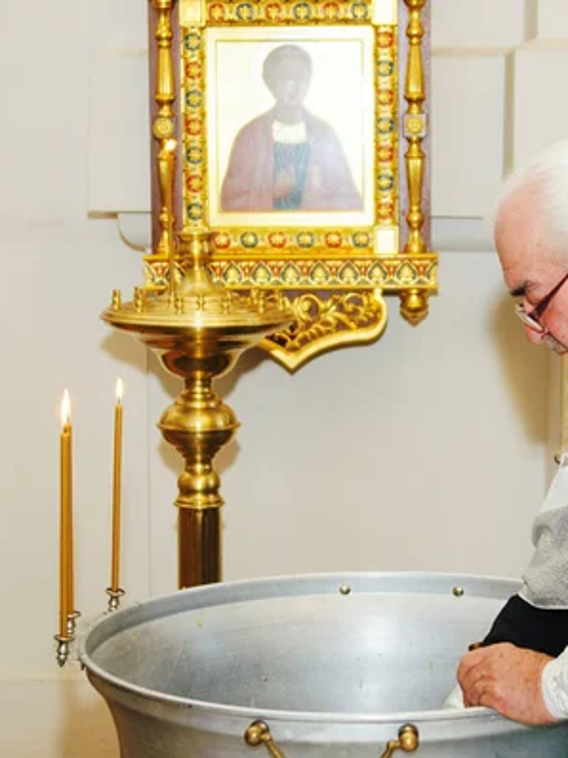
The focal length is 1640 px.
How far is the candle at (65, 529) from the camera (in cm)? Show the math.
Edges: (67, 390), (67, 635)
Actual size ≈ 31.1 cm
Size in pixels = 635 - 390 = 245 px
Distance = focal length * actual size / size in pixels = 1640 * 31.1 / 245 = 208.2 cm
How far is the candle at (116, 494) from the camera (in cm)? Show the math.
Edges: (116, 381), (116, 608)
Actual size ≈ 32.2 cm
Size in pixels = 608 - 381 = 227 px
Distance = focal length * actual size / size in pixels = 1640 * 32.2 / 227 = 232.6 cm
